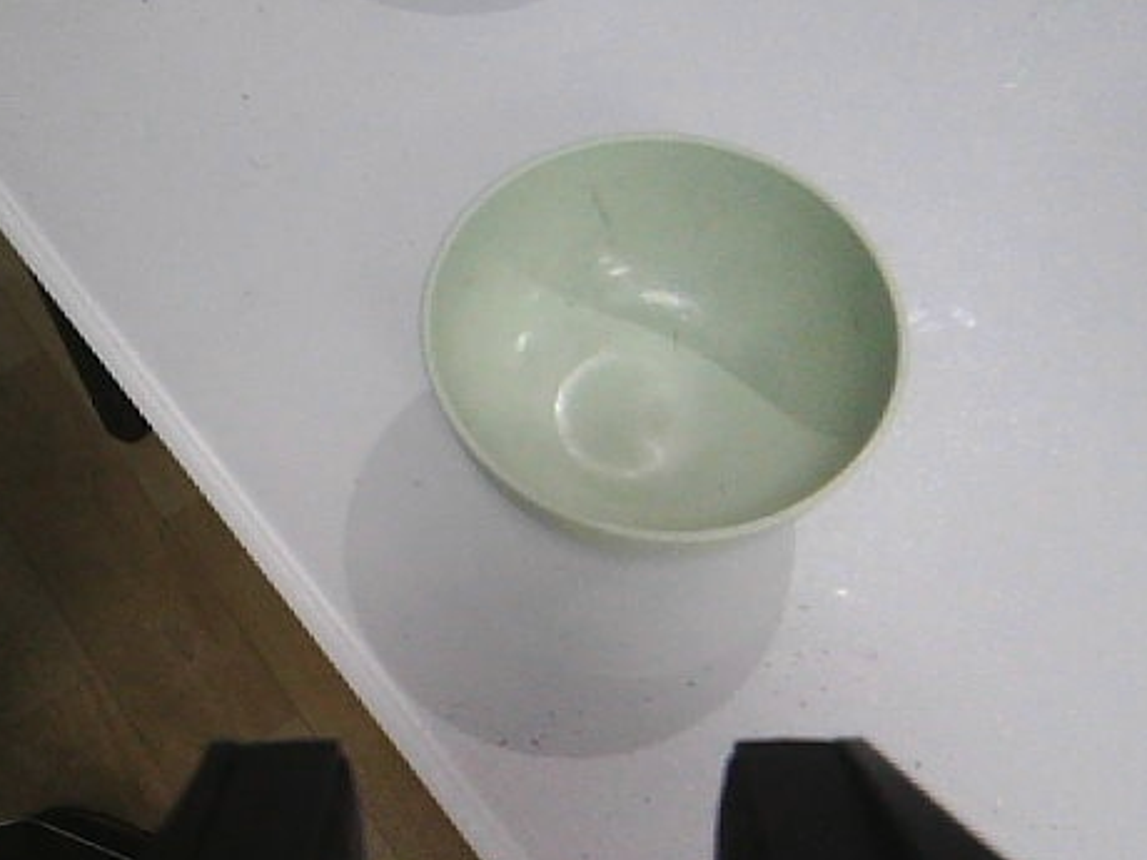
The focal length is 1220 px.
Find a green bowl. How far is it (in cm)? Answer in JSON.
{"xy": [664, 330], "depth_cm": 39.0}
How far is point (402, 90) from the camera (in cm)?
44.8
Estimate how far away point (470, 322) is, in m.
0.35
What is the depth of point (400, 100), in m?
0.45
